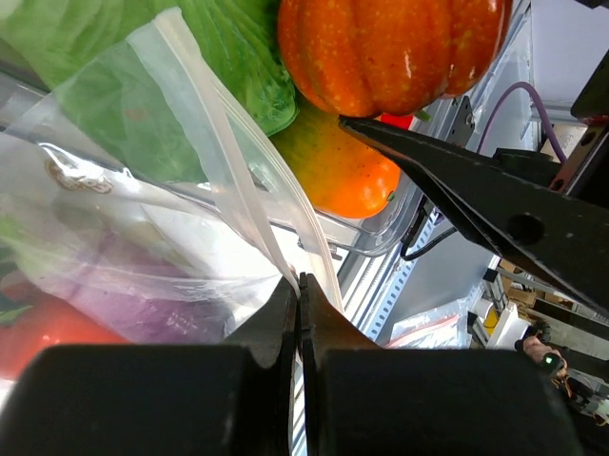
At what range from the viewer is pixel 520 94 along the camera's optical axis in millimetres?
618

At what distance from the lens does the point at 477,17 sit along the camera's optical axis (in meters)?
0.105

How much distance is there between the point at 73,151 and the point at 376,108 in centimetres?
11.2

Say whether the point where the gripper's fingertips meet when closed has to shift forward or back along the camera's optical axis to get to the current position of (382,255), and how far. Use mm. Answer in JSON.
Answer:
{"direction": "forward", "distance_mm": 298}

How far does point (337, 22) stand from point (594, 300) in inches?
3.95

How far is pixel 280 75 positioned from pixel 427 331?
0.567 metres

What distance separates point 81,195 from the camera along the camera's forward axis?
15.1cm

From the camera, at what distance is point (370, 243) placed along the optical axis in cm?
42.1

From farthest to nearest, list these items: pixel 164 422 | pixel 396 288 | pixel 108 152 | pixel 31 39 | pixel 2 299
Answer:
pixel 396 288 → pixel 2 299 → pixel 108 152 → pixel 31 39 → pixel 164 422

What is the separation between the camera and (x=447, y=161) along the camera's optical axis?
0.382ft

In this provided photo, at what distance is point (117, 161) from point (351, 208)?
0.370ft

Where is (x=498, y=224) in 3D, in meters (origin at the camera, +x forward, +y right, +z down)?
(0.104, 0.054, -0.002)

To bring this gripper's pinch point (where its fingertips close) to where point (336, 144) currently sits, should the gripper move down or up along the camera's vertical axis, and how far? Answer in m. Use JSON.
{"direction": "up", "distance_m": 0.062}

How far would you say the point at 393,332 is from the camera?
0.548 m

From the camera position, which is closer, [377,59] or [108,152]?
[377,59]

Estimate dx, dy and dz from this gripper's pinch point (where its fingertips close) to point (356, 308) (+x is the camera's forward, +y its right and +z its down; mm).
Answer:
(293, 62, 72)

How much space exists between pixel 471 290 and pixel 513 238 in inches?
29.65

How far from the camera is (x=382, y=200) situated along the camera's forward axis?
20.2 cm

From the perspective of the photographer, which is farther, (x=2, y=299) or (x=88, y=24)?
(x=2, y=299)

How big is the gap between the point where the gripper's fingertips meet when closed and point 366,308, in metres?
0.331

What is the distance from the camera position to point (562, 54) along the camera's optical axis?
58.7cm

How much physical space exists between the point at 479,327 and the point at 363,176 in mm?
811

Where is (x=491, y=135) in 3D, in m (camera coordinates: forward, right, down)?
(0.583, 0.294, -0.153)

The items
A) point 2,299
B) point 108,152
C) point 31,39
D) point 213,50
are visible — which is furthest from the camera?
point 2,299

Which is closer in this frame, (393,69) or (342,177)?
(393,69)

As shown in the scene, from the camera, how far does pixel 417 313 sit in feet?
1.955

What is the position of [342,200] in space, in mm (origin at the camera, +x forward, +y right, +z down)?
(194, 19, -16)
